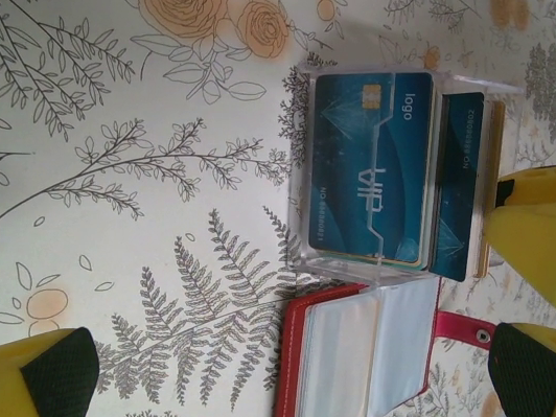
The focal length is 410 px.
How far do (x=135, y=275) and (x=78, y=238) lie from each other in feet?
0.09

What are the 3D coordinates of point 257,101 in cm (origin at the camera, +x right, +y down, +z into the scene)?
(-0.9, -5.0, 18.9)

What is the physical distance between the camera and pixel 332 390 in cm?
24.0

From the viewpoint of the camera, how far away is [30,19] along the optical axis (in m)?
0.13

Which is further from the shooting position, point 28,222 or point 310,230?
point 310,230

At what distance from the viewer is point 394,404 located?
11.43 inches

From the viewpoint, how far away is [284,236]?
212 millimetres

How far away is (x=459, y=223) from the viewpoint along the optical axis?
0.18 meters

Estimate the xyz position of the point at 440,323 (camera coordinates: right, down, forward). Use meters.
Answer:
(0.129, 0.091, 0.323)

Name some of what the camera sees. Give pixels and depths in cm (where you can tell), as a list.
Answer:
- card holder (365,367): 25.8 cm
- clear plastic box (396,270)
- credit cards (370,180): 18.9 cm

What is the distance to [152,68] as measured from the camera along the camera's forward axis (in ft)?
0.51

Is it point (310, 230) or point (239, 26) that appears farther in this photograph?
point (310, 230)

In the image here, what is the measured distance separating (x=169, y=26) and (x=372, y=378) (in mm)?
236

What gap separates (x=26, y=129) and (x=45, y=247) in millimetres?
41

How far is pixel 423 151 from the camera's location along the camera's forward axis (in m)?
0.17

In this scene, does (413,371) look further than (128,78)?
Yes

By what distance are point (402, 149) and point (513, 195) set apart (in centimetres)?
6.3

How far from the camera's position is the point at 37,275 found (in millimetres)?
142
